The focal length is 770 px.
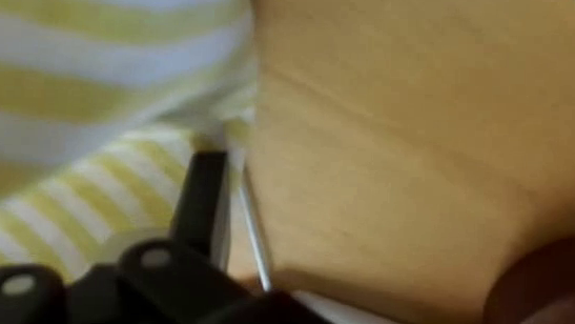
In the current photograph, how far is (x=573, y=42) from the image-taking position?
0.166 metres

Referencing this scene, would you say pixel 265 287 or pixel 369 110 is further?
pixel 265 287

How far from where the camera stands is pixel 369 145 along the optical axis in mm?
181

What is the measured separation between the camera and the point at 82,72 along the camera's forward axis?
145 mm

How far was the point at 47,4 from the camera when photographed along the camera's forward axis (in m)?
0.137

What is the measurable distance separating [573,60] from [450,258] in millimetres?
65

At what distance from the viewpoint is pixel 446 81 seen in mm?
170

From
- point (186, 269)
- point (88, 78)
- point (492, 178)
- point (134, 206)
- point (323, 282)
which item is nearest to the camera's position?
point (186, 269)

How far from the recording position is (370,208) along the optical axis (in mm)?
195

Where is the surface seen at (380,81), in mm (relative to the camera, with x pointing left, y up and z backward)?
(-20, 18, -169)

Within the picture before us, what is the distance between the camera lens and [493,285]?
0.215 m

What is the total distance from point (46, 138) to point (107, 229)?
0.089 ft

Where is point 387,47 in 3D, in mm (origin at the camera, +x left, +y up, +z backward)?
(-21, 25, -164)

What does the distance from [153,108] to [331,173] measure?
0.163 feet

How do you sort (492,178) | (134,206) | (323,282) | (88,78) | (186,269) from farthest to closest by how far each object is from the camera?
(323,282), (492,178), (134,206), (88,78), (186,269)

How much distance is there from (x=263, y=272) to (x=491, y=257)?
0.200 feet

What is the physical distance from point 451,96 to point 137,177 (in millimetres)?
72

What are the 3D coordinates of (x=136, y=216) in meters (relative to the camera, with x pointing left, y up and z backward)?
(0.032, -0.011, -0.167)

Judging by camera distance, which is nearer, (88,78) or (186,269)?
(186,269)

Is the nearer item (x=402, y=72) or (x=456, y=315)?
(x=402, y=72)

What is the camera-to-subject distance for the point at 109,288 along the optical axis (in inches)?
4.61

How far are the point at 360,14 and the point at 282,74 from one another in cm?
2.2

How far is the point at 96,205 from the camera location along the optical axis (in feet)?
0.544
